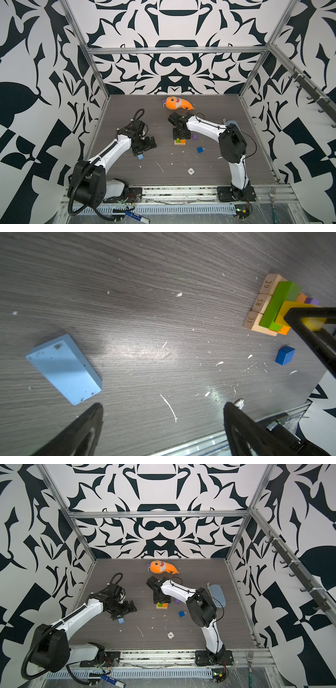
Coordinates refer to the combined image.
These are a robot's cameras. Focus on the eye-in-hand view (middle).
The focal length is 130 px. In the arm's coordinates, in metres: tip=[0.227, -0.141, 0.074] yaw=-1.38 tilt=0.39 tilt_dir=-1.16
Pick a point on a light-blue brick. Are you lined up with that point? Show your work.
Light-blue brick: pixel (63, 368)
Going straight down, the gripper lands at: (138, 364)
Error right in the image ~ -0.068 m
Error up in the image ~ 0.020 m (as if seen from straight overhead; perspective puts the point's pixel below the landing spot)
Image right, in the arm's axes = (cos(yaw), sin(yaw)) = (cos(-1.38), sin(-1.38)) = (0.190, -0.982)
Image up, in the arm's axes = (-sin(yaw), cos(yaw)) = (0.982, 0.190)
Move = error right * image right + error up * image up = -0.068 * (0.190, -0.982) + 0.020 * (0.982, 0.190) = (0.007, 0.071) m
Goal = tip + move = (0.227, -0.141) + (0.007, 0.071) = (0.234, -0.070) m
Length of the move = sqrt(0.007**2 + 0.071**2) = 0.071 m
Lined up (within 0.02 m)? 0.071 >= 0.02, so no
